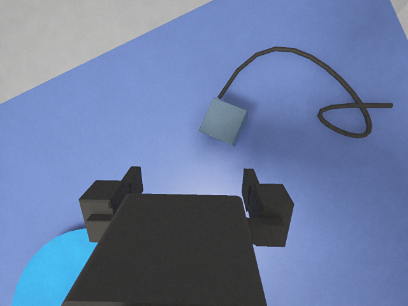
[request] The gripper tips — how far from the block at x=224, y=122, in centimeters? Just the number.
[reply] 9
